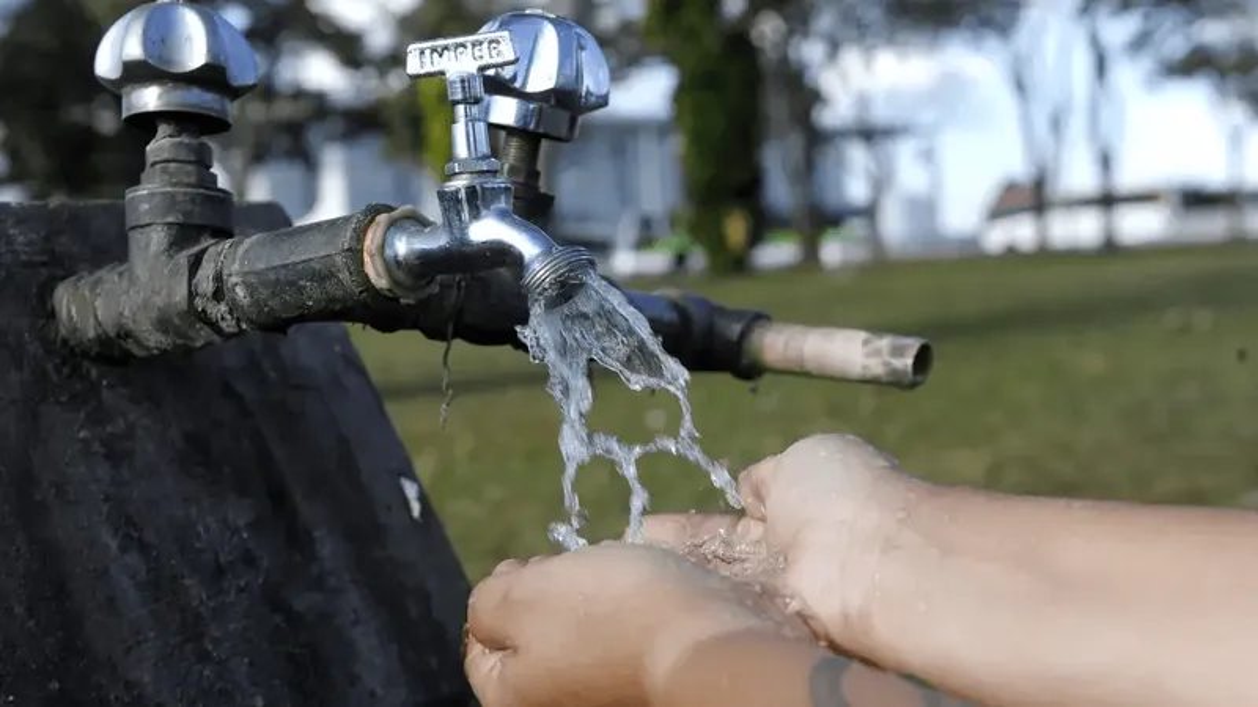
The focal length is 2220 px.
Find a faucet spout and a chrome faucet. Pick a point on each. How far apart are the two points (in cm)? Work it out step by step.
Faucet spout: at (478, 252), depth: about 93.5 cm
Chrome faucet: at (472, 190), depth: about 93.5 cm
Difference in the image plane: about 2.6 cm
Depth difference = 93.5 - 93.5 = 0.0 cm
Total distance = sqrt(difference in the image plane^2 + depth difference^2) = sqrt(2.6^2 + 0.0^2) = 2.6 cm
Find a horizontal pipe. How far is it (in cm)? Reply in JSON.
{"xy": [288, 277], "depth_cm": 98.8}
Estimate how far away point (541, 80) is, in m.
1.008
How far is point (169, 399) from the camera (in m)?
1.118
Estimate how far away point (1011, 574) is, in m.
0.856
